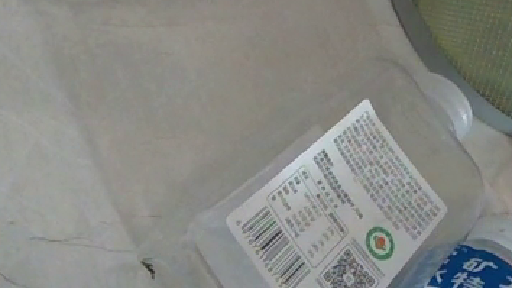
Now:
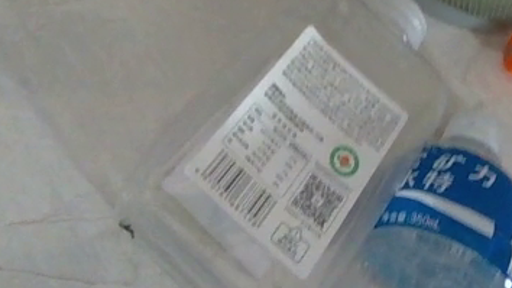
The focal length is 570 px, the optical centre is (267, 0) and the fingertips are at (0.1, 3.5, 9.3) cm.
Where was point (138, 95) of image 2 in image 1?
[179, 133]
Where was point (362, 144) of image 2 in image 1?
[399, 228]
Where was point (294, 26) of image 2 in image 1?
[349, 96]
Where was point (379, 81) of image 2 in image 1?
[423, 168]
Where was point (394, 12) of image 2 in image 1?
[444, 101]
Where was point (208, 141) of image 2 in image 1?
[254, 194]
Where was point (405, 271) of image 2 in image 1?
out of view
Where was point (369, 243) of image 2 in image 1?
out of view
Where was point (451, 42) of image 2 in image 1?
[486, 143]
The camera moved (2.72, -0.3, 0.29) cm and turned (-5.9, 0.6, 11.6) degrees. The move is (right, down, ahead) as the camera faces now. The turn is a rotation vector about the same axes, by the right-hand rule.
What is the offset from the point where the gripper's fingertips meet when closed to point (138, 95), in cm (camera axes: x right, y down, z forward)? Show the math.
In image 1: (179, 133)
Lens distortion: small
With the camera's turn undone = (179, 133) rotated by (5.9, -0.6, -11.6) degrees = (197, 88)
Disparity in x = 197 - 138 = 59 px
Pixels from centre = 197 - 267 = -70 px
Depth = (focal length * move right - pixels from centre * move ahead) / disparity = (570 * 2.72 - (-70) * 0.29) / 59 = (1550.4 - (-20.3)) / 59 = 1570.7 / 59 = 26.6 cm
Right of the camera = (x - centre x) * depth / focal length = (138 - 267) * 26.6 / 570 = -6.0 cm
Down from the camera = (y - centre y) * depth / focal length = (95 - 0) * 26.6 / 570 = 4.4 cm
From the fingertips = (right, down, depth) - fingertips = (-6.0, 4.4, 26.6) - (0.1, 3.5, 9.3) = (-6.1, 0.9, 17.3) cm
If I closed now, would that point be between the fingertips? no
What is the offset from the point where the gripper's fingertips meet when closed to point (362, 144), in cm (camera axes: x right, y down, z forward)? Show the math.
In image 1: (399, 228)
Lens distortion: small
With the camera's turn undone = (399, 228) rotated by (5.9, -0.6, -11.6) degrees = (424, 133)
Disparity in x = 424 - 362 = 62 px
Pixels from centre = 424 - 267 = 157 px
Depth = (focal length * move right - pixels from centre * move ahead) / disparity = (570 * 2.72 - 157 * 0.29) / 62 = (1550.4 - 45.53) / 62 = 1504.87 / 62 = 24.3 cm
Right of the camera = (x - centre x) * depth / focal length = (362 - 267) * 24.3 / 570 = 4.0 cm
Down from the camera = (y - centre y) * depth / focal length = (144 - 0) * 24.3 / 570 = 6.1 cm
From the fingertips = (right, down, depth) - fingertips = (4.0, 6.1, 24.3) - (0.1, 3.5, 9.3) = (3.9, 2.6, 15.0) cm
If I closed now, would that point be between the fingertips? no
